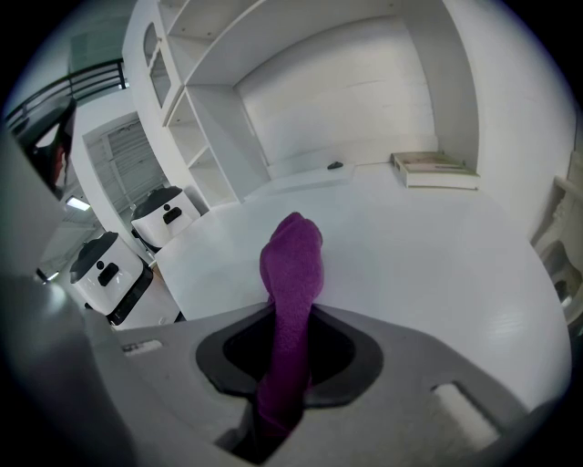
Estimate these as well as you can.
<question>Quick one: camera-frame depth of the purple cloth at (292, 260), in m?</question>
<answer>~0.101m</answer>
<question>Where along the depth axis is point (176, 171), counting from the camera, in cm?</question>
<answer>~108.9cm</answer>
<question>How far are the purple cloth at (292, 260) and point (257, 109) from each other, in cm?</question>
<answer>~68.6cm</answer>
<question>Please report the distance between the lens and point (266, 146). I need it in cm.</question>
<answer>~57.0cm</answer>
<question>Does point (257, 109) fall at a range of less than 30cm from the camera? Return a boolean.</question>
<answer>False</answer>
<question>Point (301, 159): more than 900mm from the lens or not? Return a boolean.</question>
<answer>False</answer>
